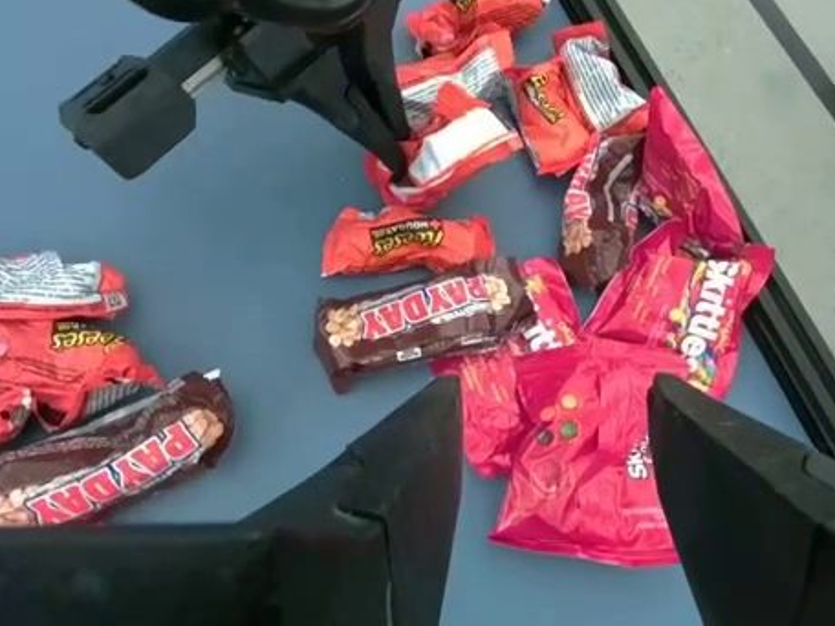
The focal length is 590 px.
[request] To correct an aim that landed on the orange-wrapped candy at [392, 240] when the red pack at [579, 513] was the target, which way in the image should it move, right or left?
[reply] right
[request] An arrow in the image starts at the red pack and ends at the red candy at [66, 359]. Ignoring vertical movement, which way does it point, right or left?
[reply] left
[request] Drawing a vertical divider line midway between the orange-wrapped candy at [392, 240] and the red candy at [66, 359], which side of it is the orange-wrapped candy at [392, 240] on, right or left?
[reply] right
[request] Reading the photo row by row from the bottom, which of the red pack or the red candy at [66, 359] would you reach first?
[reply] the red pack
